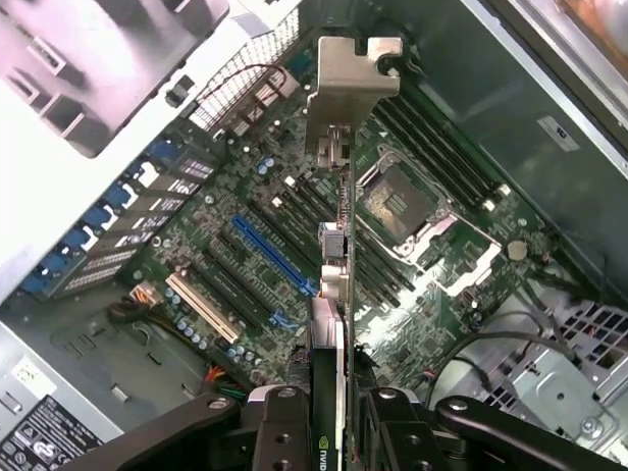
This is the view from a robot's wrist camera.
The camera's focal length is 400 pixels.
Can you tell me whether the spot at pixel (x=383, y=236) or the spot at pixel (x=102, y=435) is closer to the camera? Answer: The spot at pixel (x=102, y=435).
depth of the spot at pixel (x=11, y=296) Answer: 25.7 centimeters.
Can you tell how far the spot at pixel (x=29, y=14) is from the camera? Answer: 37.8 centimeters.
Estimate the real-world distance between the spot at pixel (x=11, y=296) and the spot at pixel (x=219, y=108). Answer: 19.7 centimeters.
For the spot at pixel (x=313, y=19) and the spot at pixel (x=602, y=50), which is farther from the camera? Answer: The spot at pixel (x=602, y=50).
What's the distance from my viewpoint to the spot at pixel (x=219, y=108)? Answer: 32.0 centimeters.
